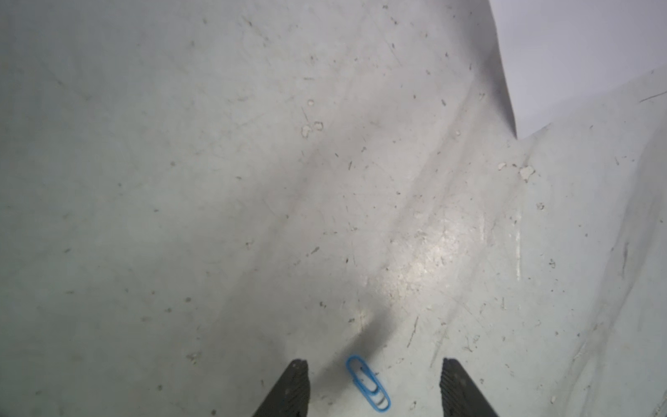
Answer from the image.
What's the distance from my viewpoint to the freed blue paperclip at [368, 383]?
A. 40.7 centimetres
B. 17.2 centimetres
C. 26.4 centimetres
D. 11.2 centimetres
D. 11.2 centimetres
Would the spot at [551, 293] be more than 20 centimetres from the camera in this shot?
A. Yes
B. No
B. No
From this vantage point, how far off is the spot at [456, 292]?
A. 11.9 centimetres
B. 3.8 centimetres
C. 6.7 centimetres
A. 11.9 centimetres
Check which of the spot at [283, 261] and the spot at [511, 377] is farther from the camera.
A. the spot at [511, 377]
B. the spot at [283, 261]
A. the spot at [511, 377]
I want to know how far the spot at [107, 383] is from the camera.
A. 4.6 centimetres
B. 9.4 centimetres
B. 9.4 centimetres
depth of the spot at [422, 28]
A. 10.9 centimetres
B. 5.1 centimetres
C. 23.3 centimetres
A. 10.9 centimetres
What's the range from the camera to the spot at [417, 288]?
A. 11.5 centimetres
B. 6.2 centimetres
A. 11.5 centimetres
